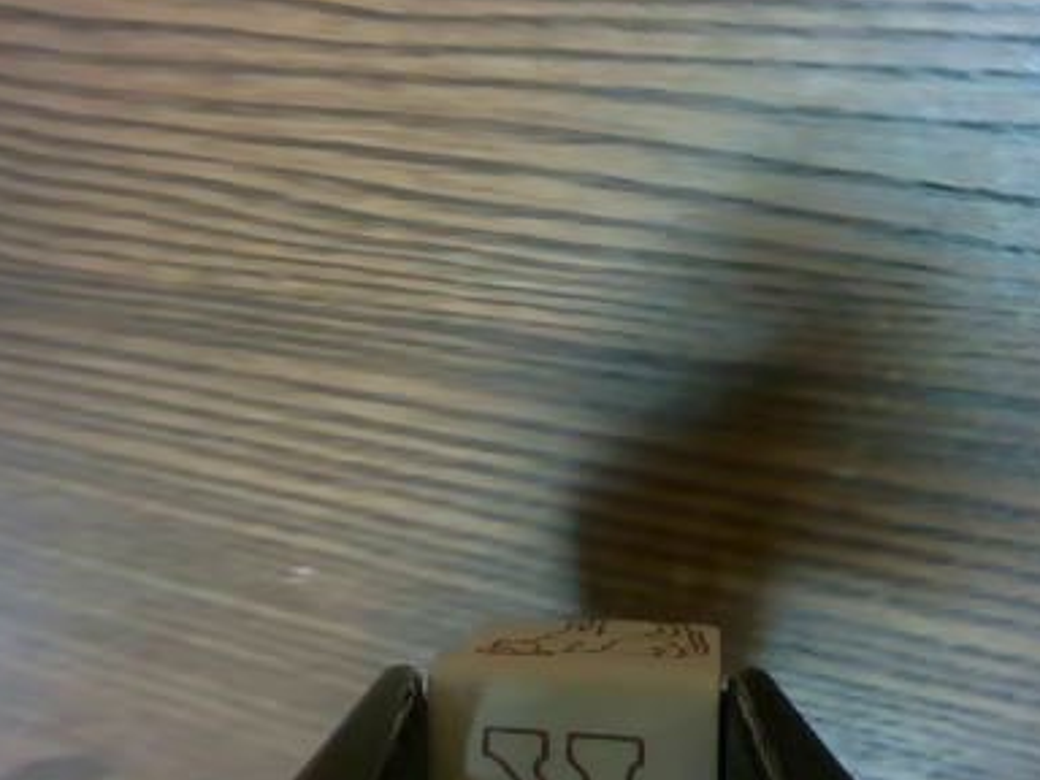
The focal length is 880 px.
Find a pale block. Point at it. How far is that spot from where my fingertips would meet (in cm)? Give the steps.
Where the fingertips would meet: pixel (569, 723), depth ≈ 9.5 cm
Pale block: pixel (570, 700), depth ≈ 8.5 cm
Forward = object depth − fingertip depth = 8.5 − 9.5 = -1.0 cm
Right of the fingertips ≈ 0.0 cm
Down from the fingertips ≈ -0.6 cm
Straight-line distance = √(forward² + right² + down²) = √((-1.0)² + 0.0² + (-0.6)²) = 1.2 cm
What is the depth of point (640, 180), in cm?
12.7
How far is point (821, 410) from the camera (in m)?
0.123
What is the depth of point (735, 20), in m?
0.121
